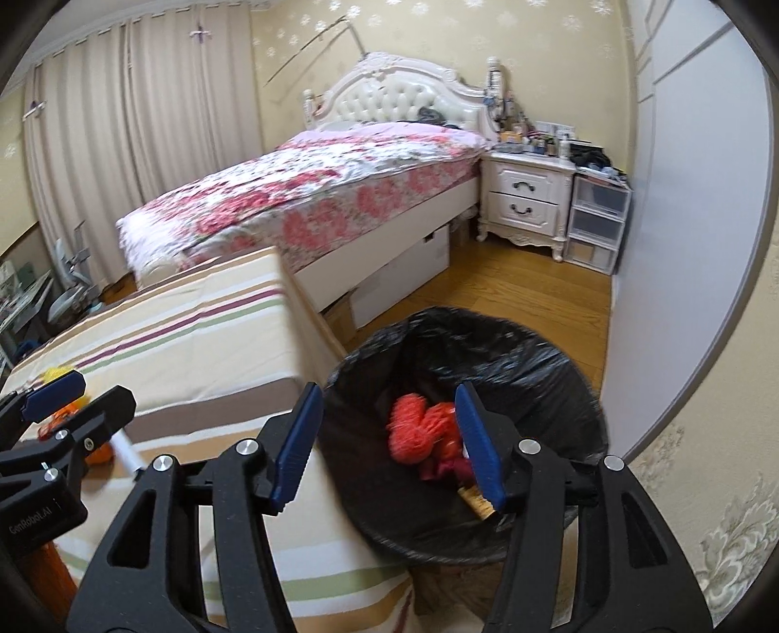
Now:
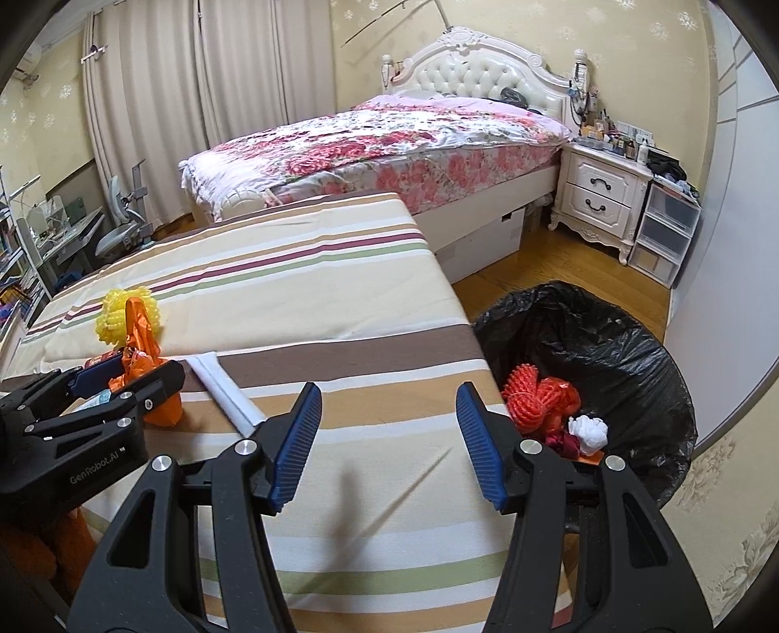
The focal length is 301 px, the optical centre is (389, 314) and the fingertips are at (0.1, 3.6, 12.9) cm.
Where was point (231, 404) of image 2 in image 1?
[124, 457]
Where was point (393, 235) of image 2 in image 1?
[255, 295]
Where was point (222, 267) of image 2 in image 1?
[131, 340]
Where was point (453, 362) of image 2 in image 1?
[274, 413]
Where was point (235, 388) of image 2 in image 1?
[127, 444]
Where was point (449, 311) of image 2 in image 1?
[280, 366]
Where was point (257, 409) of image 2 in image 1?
[142, 459]
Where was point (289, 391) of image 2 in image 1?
[162, 445]
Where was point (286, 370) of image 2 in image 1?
[160, 428]
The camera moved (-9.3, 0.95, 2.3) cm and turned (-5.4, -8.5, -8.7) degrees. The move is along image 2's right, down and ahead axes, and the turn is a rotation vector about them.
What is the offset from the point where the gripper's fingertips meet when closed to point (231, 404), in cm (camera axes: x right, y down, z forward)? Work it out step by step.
Match in image 1: (124, 457)
Lens distortion: too large to triangulate
Depth by eye: about 14.4 cm
Right of the camera: about -8.7 cm
Down from the camera: about 4.9 cm
From the fingertips = (right, down, depth) - fingertips = (-8.7, 4.9, 14.4) - (0.1, 3.6, 12.9) = (-8.8, 1.3, 1.5) cm
Between the fingers? no
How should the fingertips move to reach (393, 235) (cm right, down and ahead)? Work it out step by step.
Match in image 1: (255, 295)
Lens distortion: too large to triangulate
Depth by eye: about 28.4 cm
Right of the camera = (x - centre x) * depth / focal length = (393 - 389) * 28.4 / 301 = 0.4 cm
Down from the camera = (y - centre y) * depth / focal length = (235 - 314) * 28.4 / 301 = -7.5 cm
From the fingertips = (right, down, depth) - fingertips = (0.4, -7.5, 28.4) - (0.1, 3.6, 12.9) = (0.3, -11.1, 15.5) cm
Between the fingers? no
